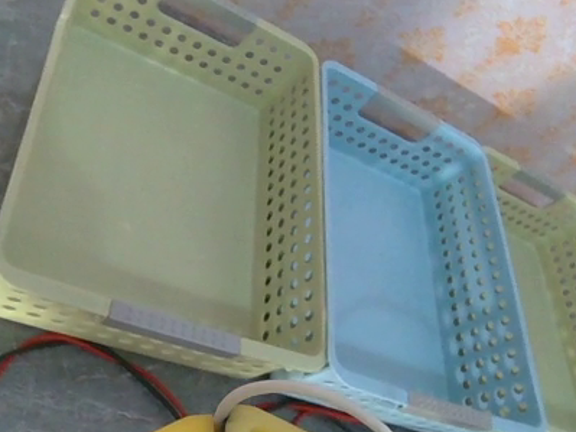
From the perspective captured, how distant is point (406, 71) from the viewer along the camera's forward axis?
63.5 centimetres

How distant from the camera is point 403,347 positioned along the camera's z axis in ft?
1.70

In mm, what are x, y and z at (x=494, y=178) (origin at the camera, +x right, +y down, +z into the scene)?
(222, -40, 647)

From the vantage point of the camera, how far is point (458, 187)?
24.00 inches

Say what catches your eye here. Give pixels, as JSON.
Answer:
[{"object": "white cable", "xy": [264, 387]}]

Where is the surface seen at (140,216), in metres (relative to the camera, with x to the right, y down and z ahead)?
(-0.110, 0.000, 0.415)

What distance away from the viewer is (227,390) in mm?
396

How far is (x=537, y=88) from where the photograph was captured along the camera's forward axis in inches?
25.91

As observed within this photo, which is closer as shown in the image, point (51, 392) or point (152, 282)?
point (51, 392)

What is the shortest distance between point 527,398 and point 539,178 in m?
0.28

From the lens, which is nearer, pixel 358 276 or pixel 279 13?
pixel 358 276

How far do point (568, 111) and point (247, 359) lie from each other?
53.2cm

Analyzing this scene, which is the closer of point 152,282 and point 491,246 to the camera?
point 152,282

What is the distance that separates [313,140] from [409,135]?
16.2 centimetres

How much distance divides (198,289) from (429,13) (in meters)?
0.36

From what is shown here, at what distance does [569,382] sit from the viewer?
65.1cm

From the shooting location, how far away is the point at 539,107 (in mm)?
680

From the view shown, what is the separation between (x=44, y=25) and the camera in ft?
1.47
